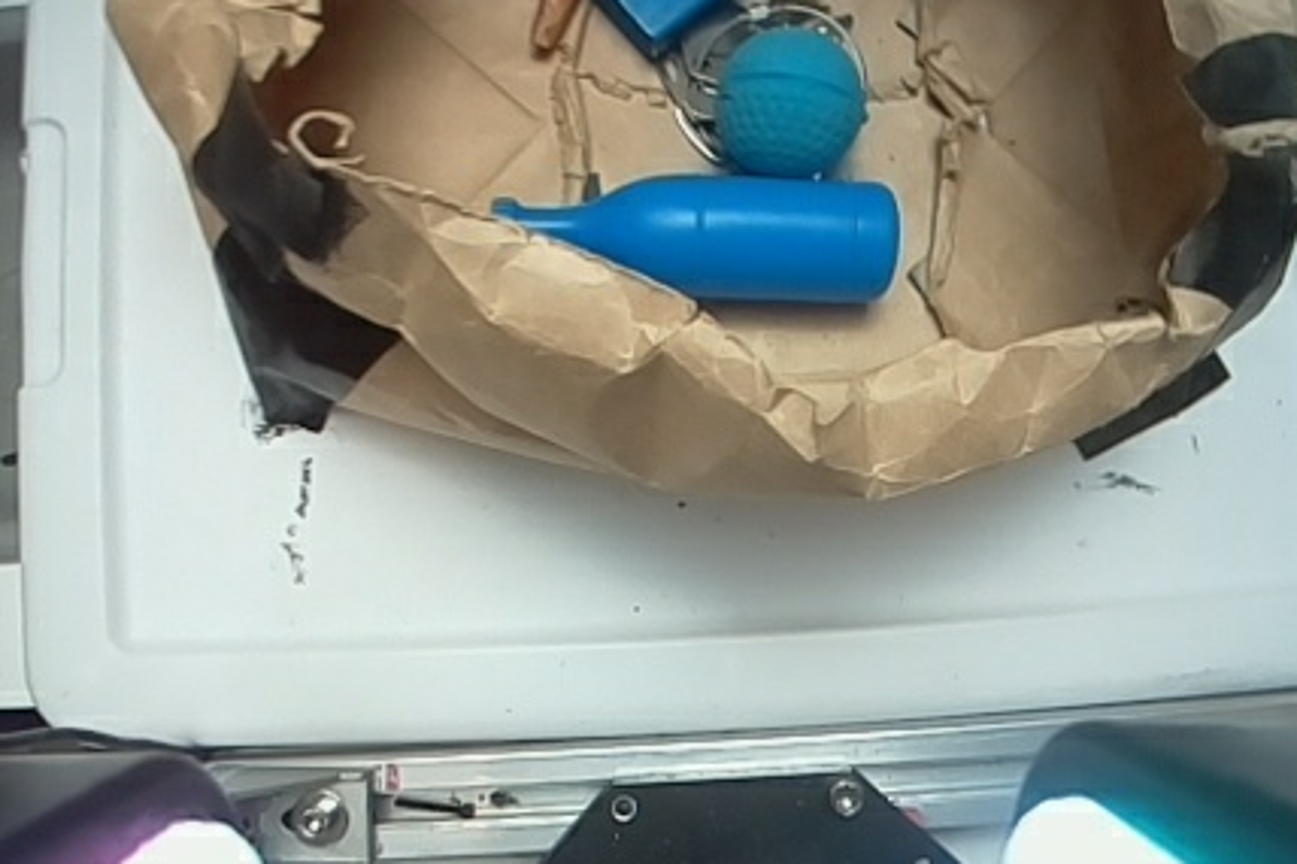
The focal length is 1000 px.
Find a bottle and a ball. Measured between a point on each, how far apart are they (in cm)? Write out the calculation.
Bottle: pixel (728, 237), depth ≈ 26.9 cm
Ball: pixel (789, 86), depth ≈ 26.3 cm
Difference in the image plane ≈ 4.2 cm
Depth difference = 26.9 - 26.3 = 0.6 cm
Distance = √(difference in the image plane² + depth difference²) = √(4.2² + 0.6²) = 4.2 cm
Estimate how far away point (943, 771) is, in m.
0.275
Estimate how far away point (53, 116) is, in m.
0.298
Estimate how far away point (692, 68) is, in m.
0.299
